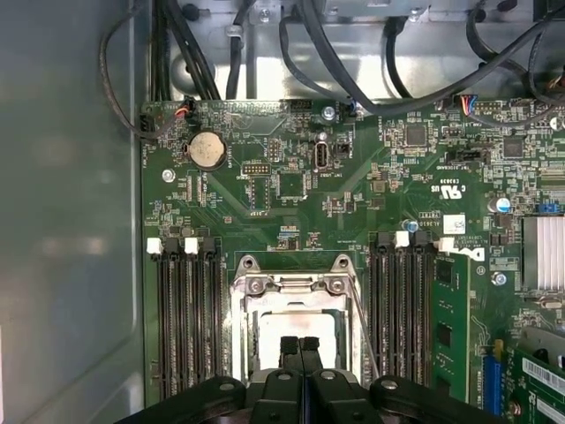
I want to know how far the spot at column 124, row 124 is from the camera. 17.6 cm
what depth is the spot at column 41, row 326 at 12.3 cm
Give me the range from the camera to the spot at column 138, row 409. 20.3 cm
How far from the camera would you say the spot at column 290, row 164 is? 20.6 cm
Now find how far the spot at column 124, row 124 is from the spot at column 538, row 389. 24.2 cm
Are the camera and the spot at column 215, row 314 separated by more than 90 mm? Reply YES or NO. YES
